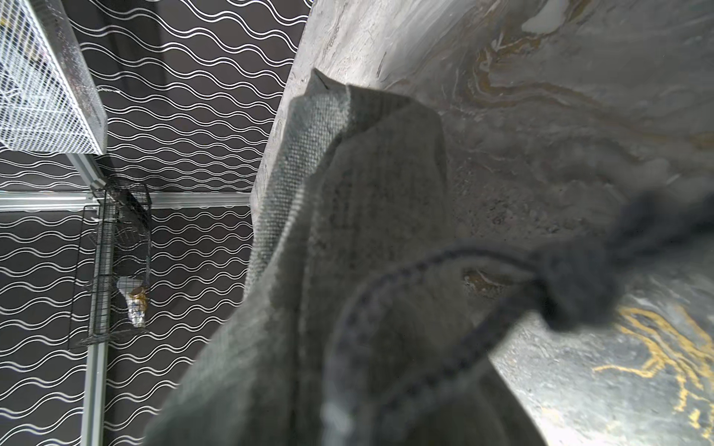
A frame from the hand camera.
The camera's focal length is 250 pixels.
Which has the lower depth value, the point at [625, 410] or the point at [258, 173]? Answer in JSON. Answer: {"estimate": "point at [625, 410]"}
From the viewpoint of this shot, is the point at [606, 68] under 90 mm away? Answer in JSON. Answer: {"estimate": false}
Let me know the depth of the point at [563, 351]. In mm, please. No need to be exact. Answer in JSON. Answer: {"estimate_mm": 138}
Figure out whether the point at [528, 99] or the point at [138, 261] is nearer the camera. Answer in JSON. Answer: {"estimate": "point at [528, 99]"}
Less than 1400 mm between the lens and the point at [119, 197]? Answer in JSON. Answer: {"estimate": true}
